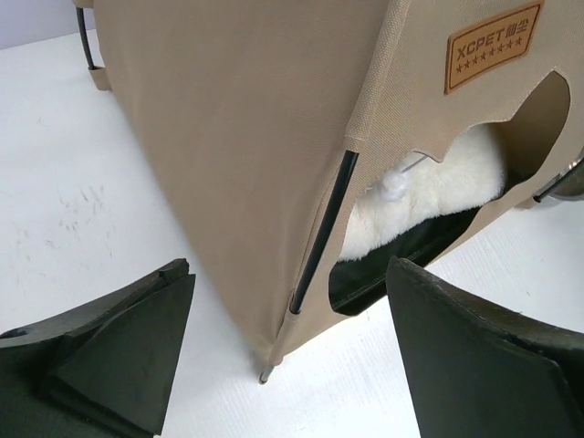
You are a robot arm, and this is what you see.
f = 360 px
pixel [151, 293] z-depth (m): 0.105
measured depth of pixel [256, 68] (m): 0.198
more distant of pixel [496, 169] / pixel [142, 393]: pixel [496, 169]
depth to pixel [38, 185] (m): 0.408
